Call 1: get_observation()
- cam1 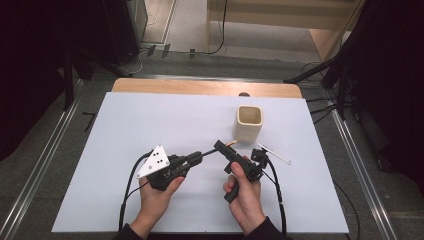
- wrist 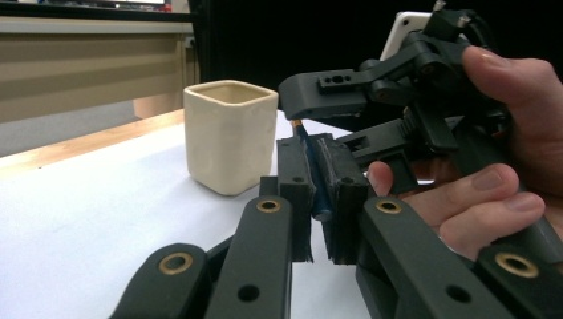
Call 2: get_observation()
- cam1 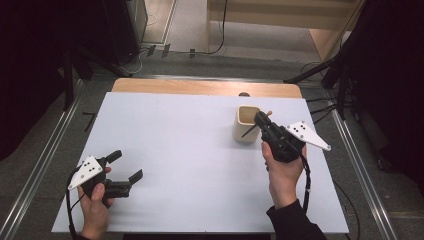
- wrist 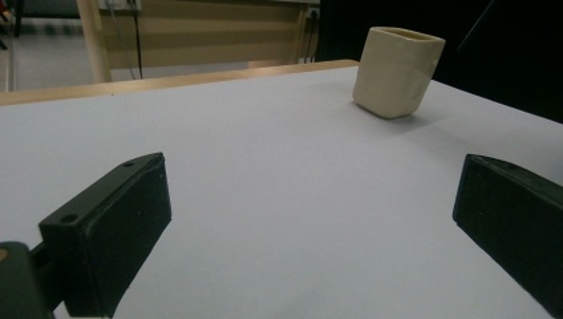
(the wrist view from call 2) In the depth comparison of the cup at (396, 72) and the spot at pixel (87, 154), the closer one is the spot at pixel (87, 154).
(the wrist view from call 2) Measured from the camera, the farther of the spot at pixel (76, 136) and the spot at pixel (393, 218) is the spot at pixel (76, 136).
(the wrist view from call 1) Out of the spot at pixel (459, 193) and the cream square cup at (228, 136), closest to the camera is the spot at pixel (459, 193).
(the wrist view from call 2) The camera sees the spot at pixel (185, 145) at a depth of 29 centimeters.
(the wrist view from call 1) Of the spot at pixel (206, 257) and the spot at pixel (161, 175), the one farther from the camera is the spot at pixel (161, 175).
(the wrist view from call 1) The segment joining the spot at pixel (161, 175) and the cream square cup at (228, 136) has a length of 12 centimeters.
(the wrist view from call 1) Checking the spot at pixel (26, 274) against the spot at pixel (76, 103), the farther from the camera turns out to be the spot at pixel (76, 103).
